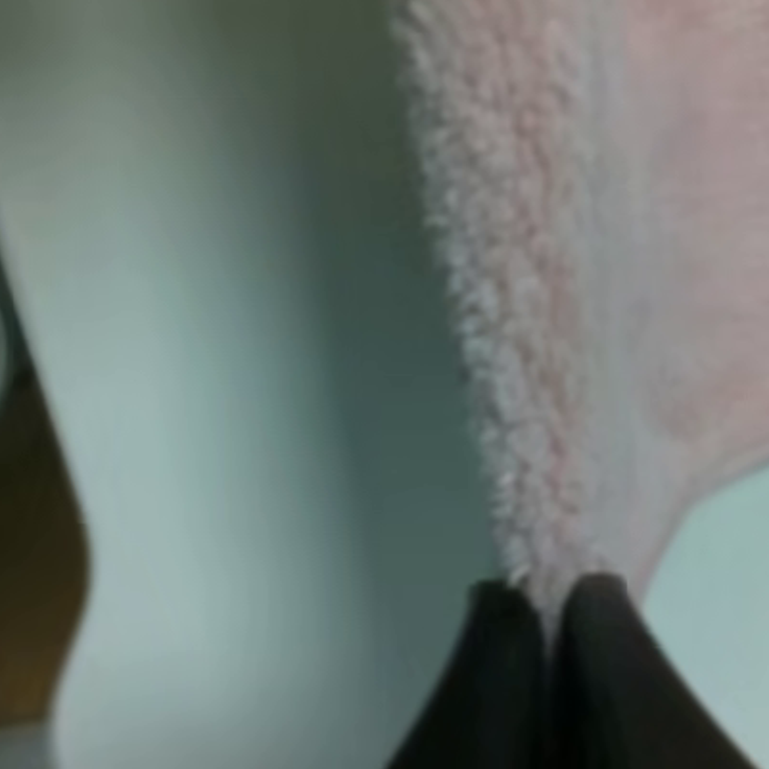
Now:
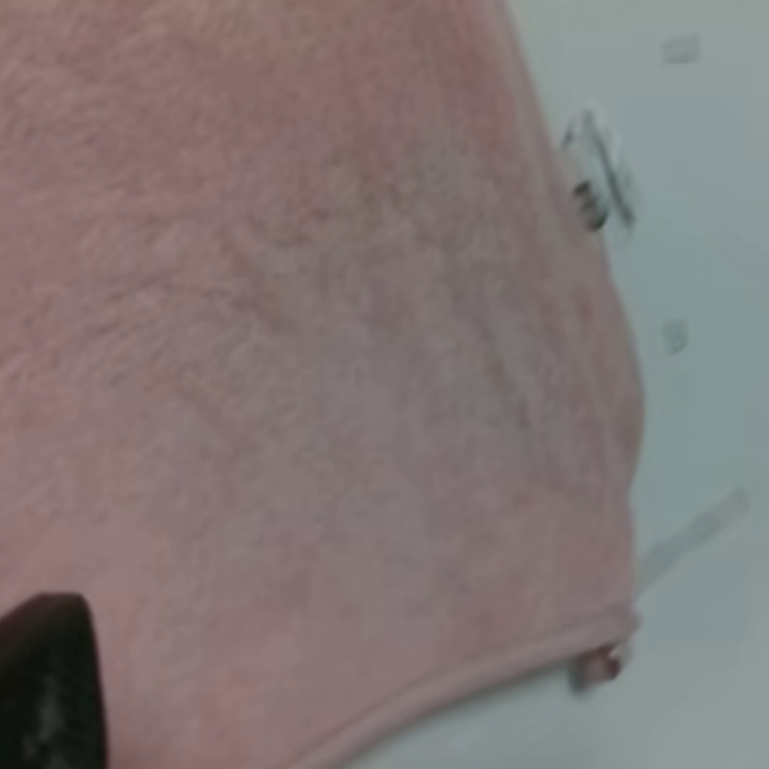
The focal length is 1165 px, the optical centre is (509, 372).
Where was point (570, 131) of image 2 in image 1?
out of view
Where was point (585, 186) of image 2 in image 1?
out of view
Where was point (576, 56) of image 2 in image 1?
out of view
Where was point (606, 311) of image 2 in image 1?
out of view
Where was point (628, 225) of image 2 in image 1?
out of view
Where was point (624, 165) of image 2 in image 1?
out of view
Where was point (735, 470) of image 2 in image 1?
out of view
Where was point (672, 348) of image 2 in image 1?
out of view
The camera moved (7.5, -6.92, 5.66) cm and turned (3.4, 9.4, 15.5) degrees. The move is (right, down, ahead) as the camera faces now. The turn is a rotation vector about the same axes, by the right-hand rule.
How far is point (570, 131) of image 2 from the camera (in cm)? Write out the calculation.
Match in image 1: out of view, so can't triangulate
Depth ≈ 27.5 cm
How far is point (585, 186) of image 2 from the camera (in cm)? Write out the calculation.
Match in image 1: out of view, so can't triangulate
Depth ≈ 26.6 cm
